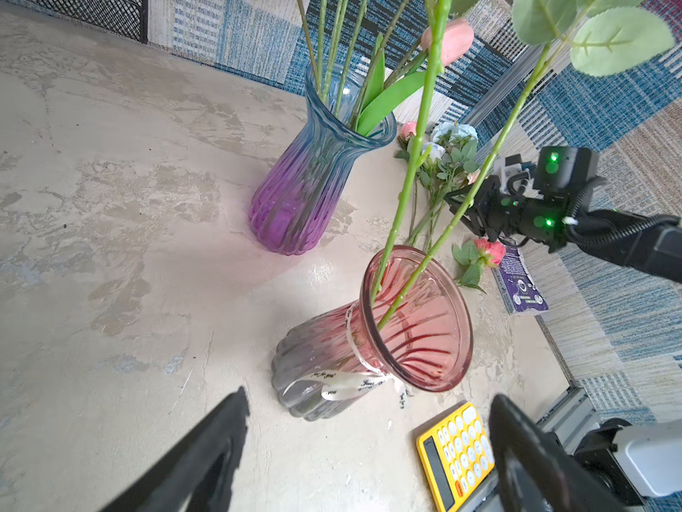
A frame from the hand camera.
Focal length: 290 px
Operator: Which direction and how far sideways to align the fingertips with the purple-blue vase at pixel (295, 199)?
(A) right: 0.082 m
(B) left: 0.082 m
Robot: B
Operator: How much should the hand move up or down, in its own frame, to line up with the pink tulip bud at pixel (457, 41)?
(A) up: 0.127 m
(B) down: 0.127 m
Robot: A
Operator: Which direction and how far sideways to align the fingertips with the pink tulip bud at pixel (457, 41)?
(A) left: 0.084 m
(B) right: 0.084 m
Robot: B
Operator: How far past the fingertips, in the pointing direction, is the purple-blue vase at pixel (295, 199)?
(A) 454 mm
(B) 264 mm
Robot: B
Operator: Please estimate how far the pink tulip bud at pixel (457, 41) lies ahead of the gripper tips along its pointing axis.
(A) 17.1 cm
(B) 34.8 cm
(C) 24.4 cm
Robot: C
